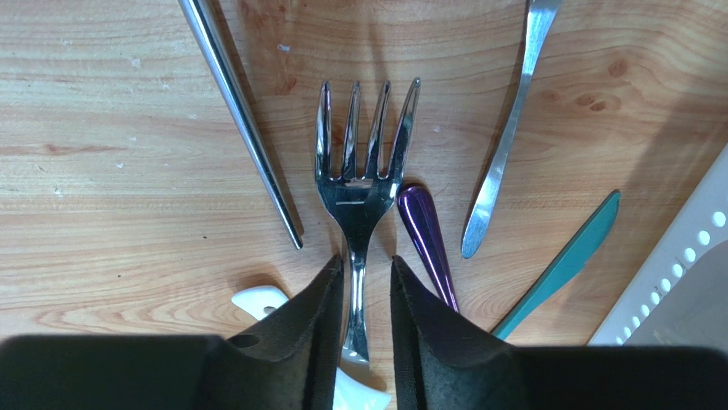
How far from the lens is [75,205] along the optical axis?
123mm

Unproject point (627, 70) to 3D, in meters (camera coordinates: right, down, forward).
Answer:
(0.072, -0.037, 0.107)

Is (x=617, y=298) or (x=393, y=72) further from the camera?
(x=617, y=298)

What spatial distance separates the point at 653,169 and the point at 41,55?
17.8 cm

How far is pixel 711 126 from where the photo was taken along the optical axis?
0.122 metres

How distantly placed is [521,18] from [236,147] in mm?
81

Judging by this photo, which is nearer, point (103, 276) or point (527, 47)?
point (527, 47)

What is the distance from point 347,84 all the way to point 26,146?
0.088 meters

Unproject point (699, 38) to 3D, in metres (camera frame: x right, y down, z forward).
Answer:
(0.088, -0.043, 0.103)

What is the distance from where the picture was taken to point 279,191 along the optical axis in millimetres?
124

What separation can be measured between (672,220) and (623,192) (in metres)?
0.032

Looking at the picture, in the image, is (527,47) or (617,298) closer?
(527,47)

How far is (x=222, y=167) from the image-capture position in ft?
0.387

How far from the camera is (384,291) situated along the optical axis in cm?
16.7

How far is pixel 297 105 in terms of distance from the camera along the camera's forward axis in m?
0.107

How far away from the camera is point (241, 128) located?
0.107 metres

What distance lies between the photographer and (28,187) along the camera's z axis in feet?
0.384
